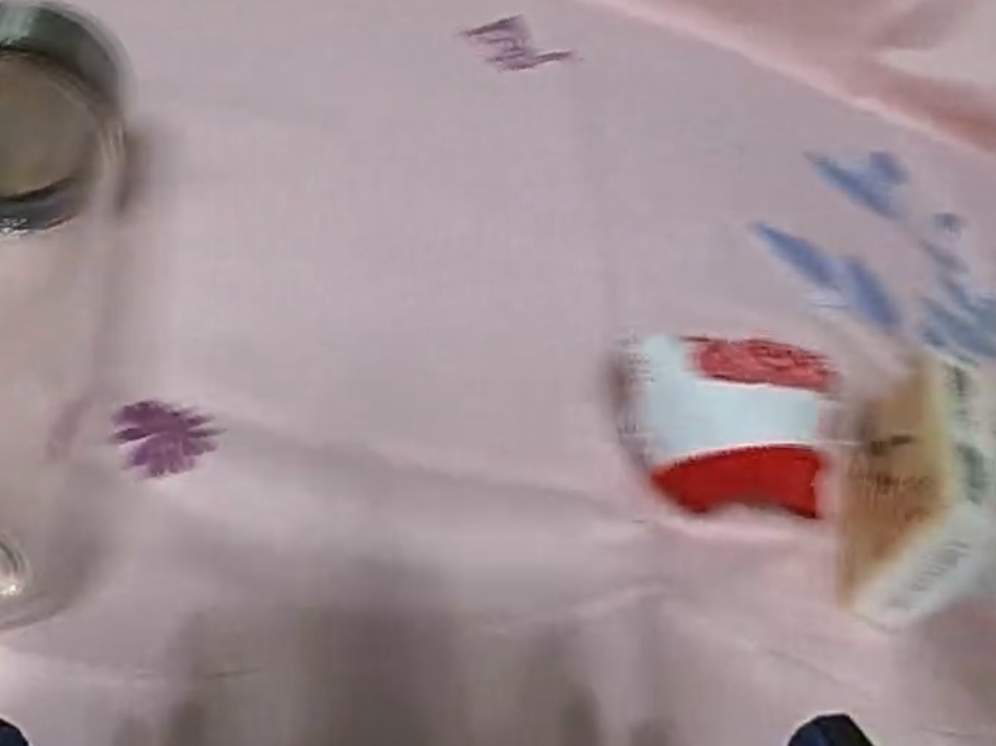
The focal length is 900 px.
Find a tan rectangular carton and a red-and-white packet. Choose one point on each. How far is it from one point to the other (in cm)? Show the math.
Tan rectangular carton: at (923, 494), depth ≈ 21.9 cm
Red-and-white packet: at (724, 435), depth ≈ 23.0 cm
Difference in the image plane ≈ 5.9 cm
Depth difference = 23.0 − 21.9 = 1.1 cm
Total distance = √(difference in the image plane² + depth difference²) = √(5.9² + 1.1²) = 6.0 cm
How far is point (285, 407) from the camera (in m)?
0.233
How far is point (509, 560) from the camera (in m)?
0.221
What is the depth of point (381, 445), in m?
0.233
